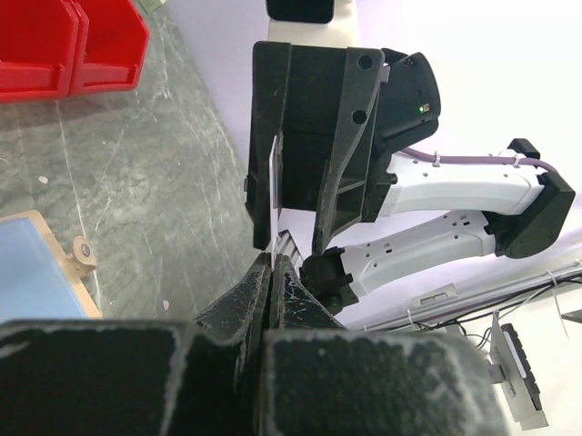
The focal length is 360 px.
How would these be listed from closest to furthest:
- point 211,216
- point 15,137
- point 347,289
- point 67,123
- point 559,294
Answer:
point 15,137
point 67,123
point 347,289
point 211,216
point 559,294

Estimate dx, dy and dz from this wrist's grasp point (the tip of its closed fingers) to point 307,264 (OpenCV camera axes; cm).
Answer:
(2.5, 4.6, 37.3)

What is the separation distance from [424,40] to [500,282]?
0.545 metres

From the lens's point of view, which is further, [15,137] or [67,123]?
[67,123]

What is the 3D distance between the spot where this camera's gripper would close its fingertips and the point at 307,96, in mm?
100

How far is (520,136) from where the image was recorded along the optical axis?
686 mm

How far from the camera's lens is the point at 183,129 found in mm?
554

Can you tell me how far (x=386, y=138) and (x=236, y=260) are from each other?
1.062ft

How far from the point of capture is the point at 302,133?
201 millimetres

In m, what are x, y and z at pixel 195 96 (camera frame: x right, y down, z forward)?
(-0.173, -0.226, 0.648)

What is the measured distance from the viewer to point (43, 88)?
28.2cm

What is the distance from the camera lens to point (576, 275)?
2.405 feet

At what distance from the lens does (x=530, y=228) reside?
40.0 cm

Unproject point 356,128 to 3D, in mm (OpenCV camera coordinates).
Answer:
(35, -48, 186)

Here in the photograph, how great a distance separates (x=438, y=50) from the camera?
678 mm

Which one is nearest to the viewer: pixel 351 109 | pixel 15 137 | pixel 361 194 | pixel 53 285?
pixel 351 109

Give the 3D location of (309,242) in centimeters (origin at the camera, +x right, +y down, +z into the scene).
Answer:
(4.6, 5.1, 84.6)

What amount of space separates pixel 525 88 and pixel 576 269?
386 millimetres

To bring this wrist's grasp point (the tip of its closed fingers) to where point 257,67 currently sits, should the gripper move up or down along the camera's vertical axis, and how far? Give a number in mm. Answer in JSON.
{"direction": "up", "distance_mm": 102}

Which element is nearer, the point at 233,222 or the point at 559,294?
the point at 233,222

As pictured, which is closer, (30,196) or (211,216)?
(30,196)

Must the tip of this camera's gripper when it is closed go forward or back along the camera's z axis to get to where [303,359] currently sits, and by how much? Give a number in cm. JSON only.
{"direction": "back", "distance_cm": 11.6}

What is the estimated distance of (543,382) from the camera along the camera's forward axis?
0.790 m

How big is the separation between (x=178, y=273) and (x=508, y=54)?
69.2 centimetres

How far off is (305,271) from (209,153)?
26.2 centimetres

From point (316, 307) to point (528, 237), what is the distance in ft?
1.389

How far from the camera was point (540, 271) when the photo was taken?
769 millimetres
